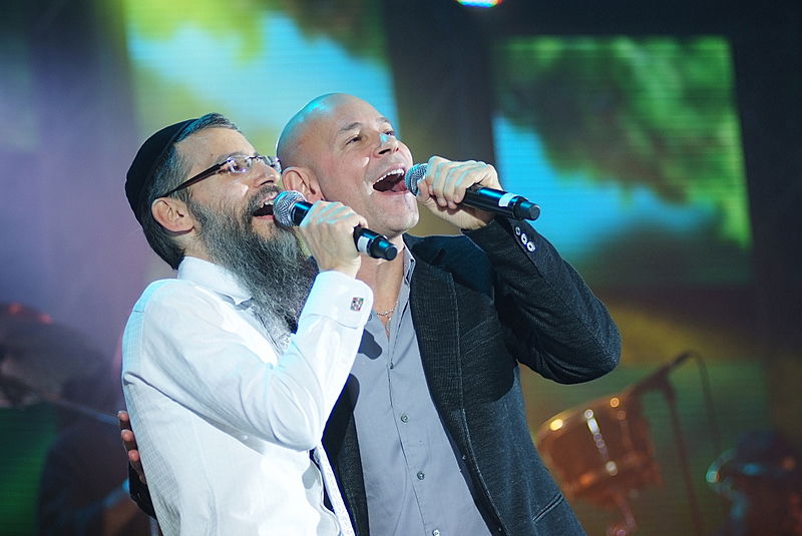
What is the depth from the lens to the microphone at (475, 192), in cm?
502.5
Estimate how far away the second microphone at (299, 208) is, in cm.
483.4
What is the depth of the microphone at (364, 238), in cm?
483.4
